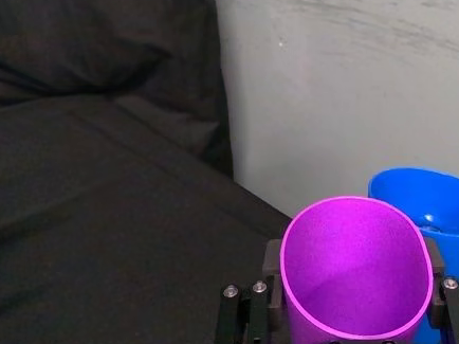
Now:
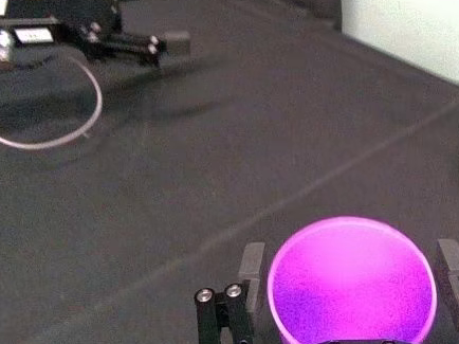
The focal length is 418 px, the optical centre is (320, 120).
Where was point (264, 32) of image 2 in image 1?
[114, 168]
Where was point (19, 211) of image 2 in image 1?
out of view
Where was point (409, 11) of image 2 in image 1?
[293, 111]
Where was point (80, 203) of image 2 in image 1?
out of view
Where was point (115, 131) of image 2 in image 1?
out of view
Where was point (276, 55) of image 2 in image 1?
[118, 205]
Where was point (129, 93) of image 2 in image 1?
out of view
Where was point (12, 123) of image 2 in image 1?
out of view
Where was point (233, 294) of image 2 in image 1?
on the gripper
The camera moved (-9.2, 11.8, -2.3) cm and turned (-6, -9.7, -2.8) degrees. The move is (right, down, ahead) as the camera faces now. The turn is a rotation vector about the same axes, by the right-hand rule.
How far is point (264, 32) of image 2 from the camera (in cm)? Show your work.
Same point in image 1: (114, 168)
Lens distortion: small
With the camera's turn undone = (114, 168) rotated by (6, 9.7, 2.8) degrees = (196, 115)
Shift in y = 115 - 32 = 83 px
Pixels from centre = 115 - 120 = -5 px
Depth = (focal length * move down - pixels from centre * move ahead) / shift = (418 * 11.8 - (-5) * (-2.3)) / 83 = (4932.4 - 11.5) / 83 = 4920.9 / 83 = 59.3 cm
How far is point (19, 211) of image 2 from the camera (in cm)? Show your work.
Same point in image 1: out of view, so can't triangulate
Depth by eye: about 30.1 cm
